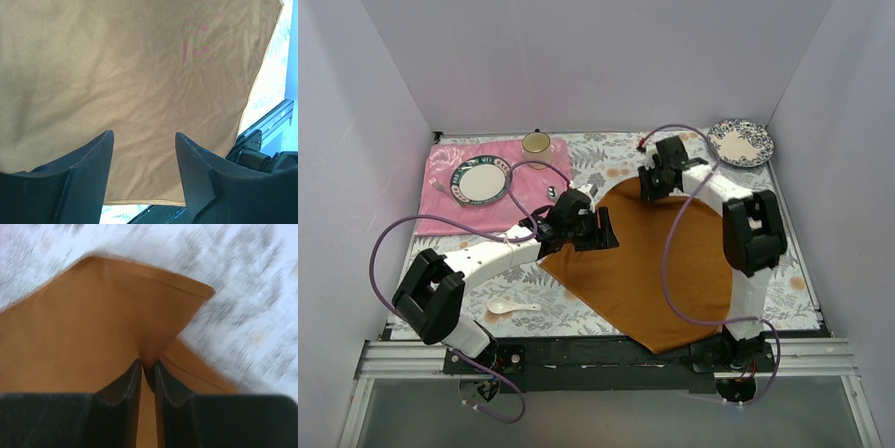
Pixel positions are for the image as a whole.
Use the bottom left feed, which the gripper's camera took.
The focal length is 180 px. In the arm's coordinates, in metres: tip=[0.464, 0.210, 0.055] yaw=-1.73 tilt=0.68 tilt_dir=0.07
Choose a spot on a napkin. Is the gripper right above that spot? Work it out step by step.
Napkin: at (84, 326)
Where the gripper would land: (154, 351)
Offset right in the picture ≈ -0.075 m
Offset up in the picture ≈ 0.020 m
Picture right, in the arm's axes = (cos(yaw), sin(yaw)) = (cos(-1.73), sin(-1.73)) = (-0.159, -0.987)
Picture up, in the arm's axes = (-sin(yaw), cos(yaw)) = (0.987, -0.159)
Move = offset right · picture right + offset up · picture up = -0.075 · (-0.159, -0.987) + 0.020 · (0.987, -0.159) = (0.032, 0.071) m
New position = tip + move = (0.464, 0.210) + (0.032, 0.071) = (0.496, 0.281) m
Distance to move = √(0.032² + 0.071²) = 0.078 m
Lined up (within 0.02 m)? 0.078 ≥ 0.02, so no
